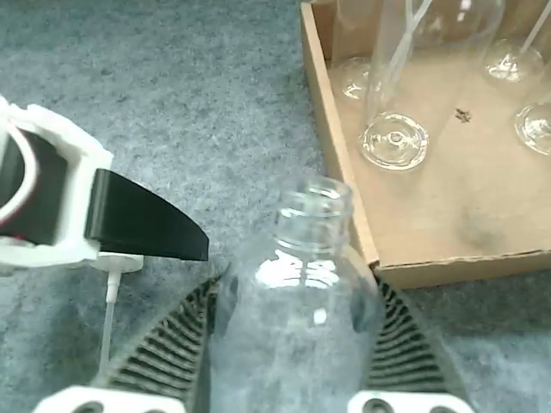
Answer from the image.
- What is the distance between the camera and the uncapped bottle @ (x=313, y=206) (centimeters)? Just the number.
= 10.8
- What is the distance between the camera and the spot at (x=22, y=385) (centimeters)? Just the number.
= 16.6
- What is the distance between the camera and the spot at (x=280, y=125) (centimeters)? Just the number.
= 22.4
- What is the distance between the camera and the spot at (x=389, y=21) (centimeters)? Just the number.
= 14.5
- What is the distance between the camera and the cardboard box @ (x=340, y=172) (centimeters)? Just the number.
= 16.3
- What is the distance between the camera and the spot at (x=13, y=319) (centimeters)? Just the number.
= 17.9
